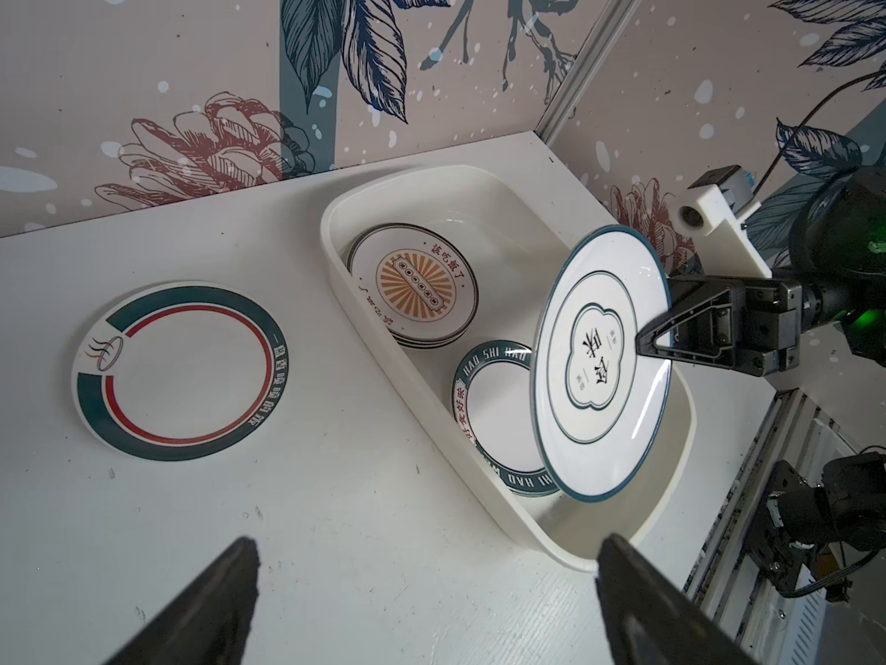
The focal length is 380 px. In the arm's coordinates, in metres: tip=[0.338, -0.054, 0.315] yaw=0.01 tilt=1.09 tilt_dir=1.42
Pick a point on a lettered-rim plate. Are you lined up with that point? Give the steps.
Lettered-rim plate: at (498, 414)
Going straight down, the gripper lands at: (317, 600)
Offset right in the image ≈ 0.188 m
Offset up in the image ≈ 0.179 m
Image right, in the arm's axes = (cos(yaw), sin(yaw)) = (cos(0.01), sin(0.01)) = (1.000, 0.010)
Image up, in the arm's axes = (-sin(yaw), cos(yaw)) = (-0.010, 1.000)
Move = offset right * image right + offset up * image up = 0.188 * (1.000, 0.010) + 0.179 * (-0.010, 1.000) = (0.186, 0.181) m
Goal = tip + move = (0.338, -0.054) + (0.186, 0.181) = (0.524, 0.127) m
Length of the move = sqrt(0.186^2 + 0.181^2) = 0.260 m
Lined up (within 0.02 m)? 0.260 >= 0.02, so no
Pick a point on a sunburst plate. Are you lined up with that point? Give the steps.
Sunburst plate: at (413, 283)
Going straight down, the gripper lands at: (317, 600)
Offset right in the image ≈ 0.072 m
Offset up in the image ≈ 0.332 m
Image right, in the arm's axes = (cos(yaw), sin(yaw)) = (cos(0.01), sin(0.01)) = (1.000, 0.010)
Image up, in the arm's axes = (-sin(yaw), cos(yaw)) = (-0.010, 1.000)
Move = offset right * image right + offset up * image up = 0.072 * (1.000, 0.010) + 0.332 * (-0.010, 1.000) = (0.069, 0.333) m
Goal = tip + move = (0.338, -0.054) + (0.069, 0.333) = (0.407, 0.279) m
Length of the move = sqrt(0.069^2 + 0.333^2) = 0.340 m
Lined up (within 0.02 m)? 0.340 >= 0.02, so no
